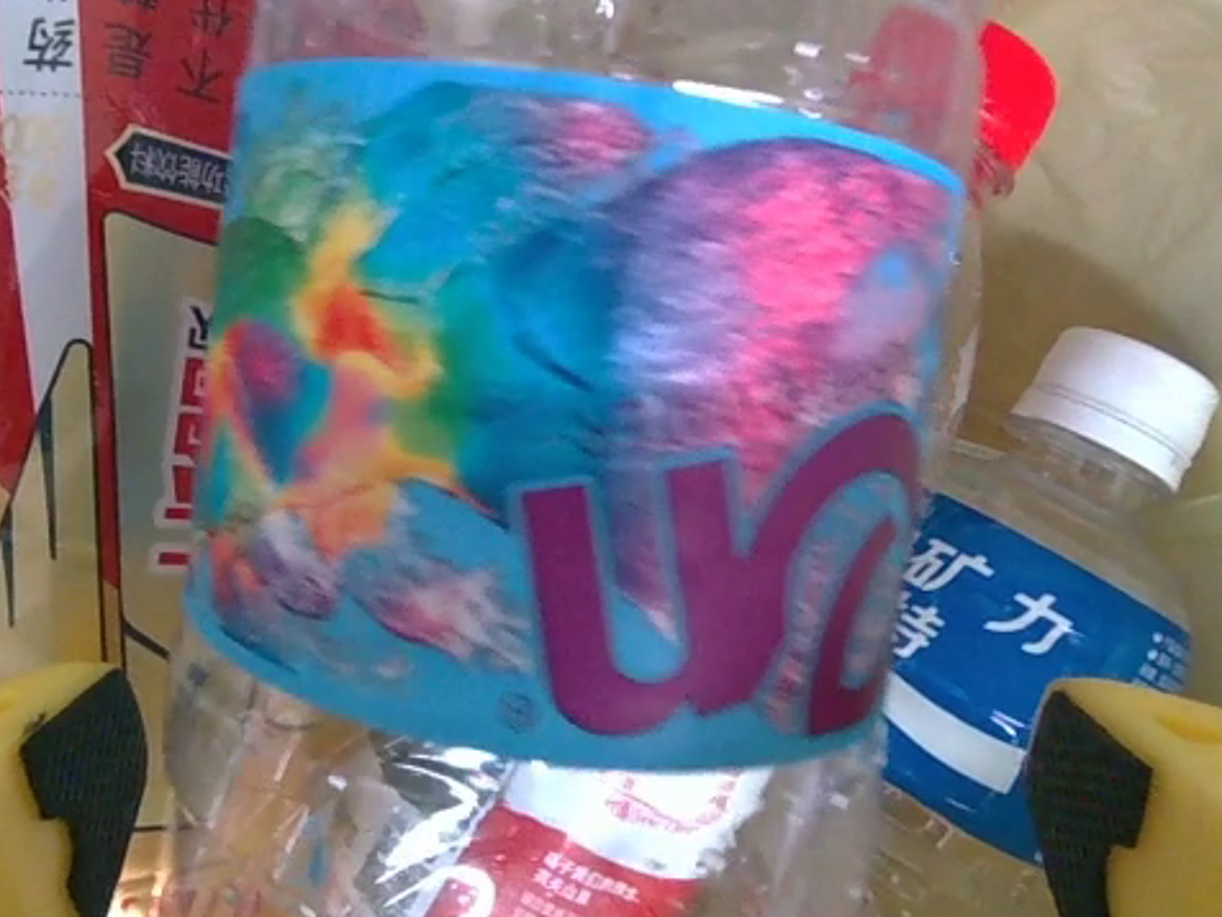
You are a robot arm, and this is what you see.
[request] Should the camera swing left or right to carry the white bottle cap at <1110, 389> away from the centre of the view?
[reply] Left
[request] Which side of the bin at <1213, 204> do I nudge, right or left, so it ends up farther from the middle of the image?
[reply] Left
